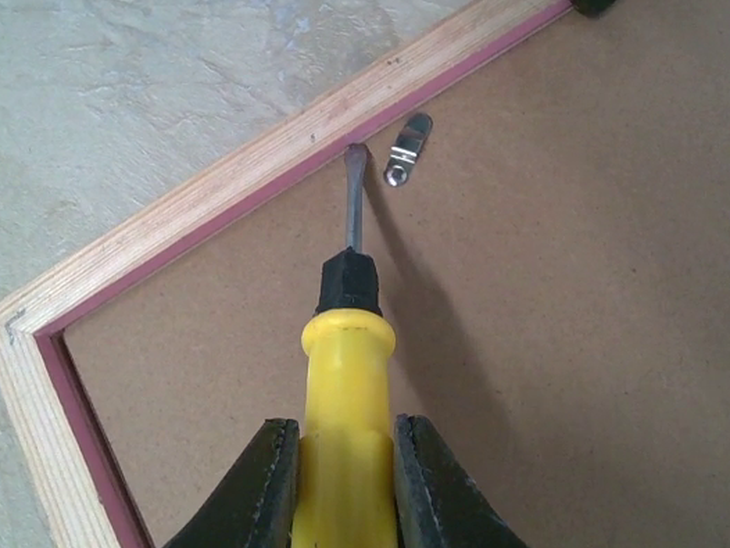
From the lens, the screwdriver seen at column 346, row 362 is about 3.9 inches away.
The photo places the retaining clip seen at column 408, row 154 at a depth of 6.2 inches.
Between the screwdriver seen at column 346, row 362 and the retaining clip seen at column 408, row 154, the distance is 3.1 inches.
The camera sees the surface at column 507, row 365 at a depth of 5.6 inches.
